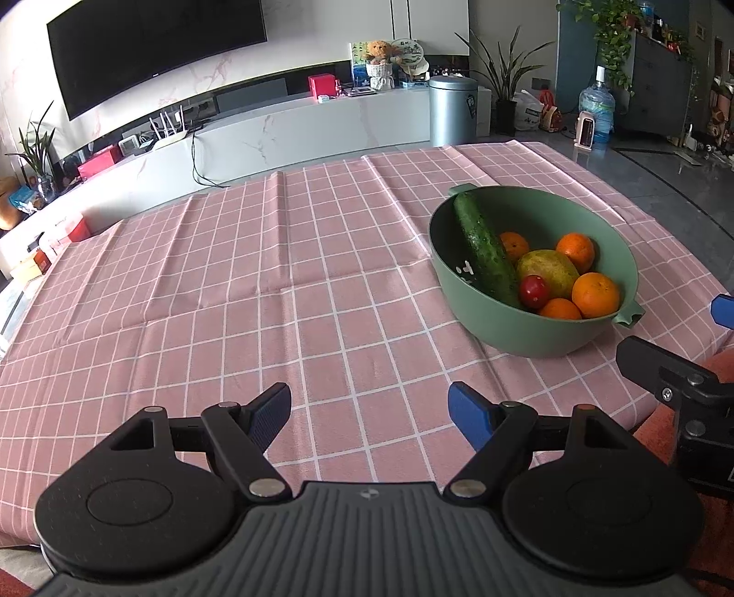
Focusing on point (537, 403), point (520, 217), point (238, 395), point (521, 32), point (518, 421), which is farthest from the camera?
point (521, 32)

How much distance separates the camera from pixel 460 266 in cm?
31.9

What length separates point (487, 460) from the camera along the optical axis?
0.237 ft

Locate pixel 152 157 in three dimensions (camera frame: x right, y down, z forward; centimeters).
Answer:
(-110.1, -76.2, 137.4)

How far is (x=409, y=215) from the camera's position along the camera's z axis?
1.439 ft

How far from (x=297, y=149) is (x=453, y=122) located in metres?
0.794

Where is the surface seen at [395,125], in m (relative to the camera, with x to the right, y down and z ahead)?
(0.144, -0.961, 1.635)

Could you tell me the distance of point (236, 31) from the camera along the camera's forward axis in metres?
1.186

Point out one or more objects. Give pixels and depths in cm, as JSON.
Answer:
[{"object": "yellow-green mango", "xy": [547, 270], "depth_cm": 26.6}, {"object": "green bowl", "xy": [592, 221], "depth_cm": 28.9}, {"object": "red tomato", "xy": [534, 290], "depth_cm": 25.2}, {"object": "pink checked tablecloth", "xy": [275, 275], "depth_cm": 37.6}, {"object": "cucumber", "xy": [483, 247], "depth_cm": 28.4}]

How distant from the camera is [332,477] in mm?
222

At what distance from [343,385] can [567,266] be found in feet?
0.721

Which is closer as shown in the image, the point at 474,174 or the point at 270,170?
the point at 474,174

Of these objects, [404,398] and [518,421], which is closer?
[518,421]

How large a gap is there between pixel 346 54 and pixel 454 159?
1.475 m

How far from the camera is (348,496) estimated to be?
5.5cm

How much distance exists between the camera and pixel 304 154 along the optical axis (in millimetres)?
1633

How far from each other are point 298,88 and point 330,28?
0.409 metres

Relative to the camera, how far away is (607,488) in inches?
1.84
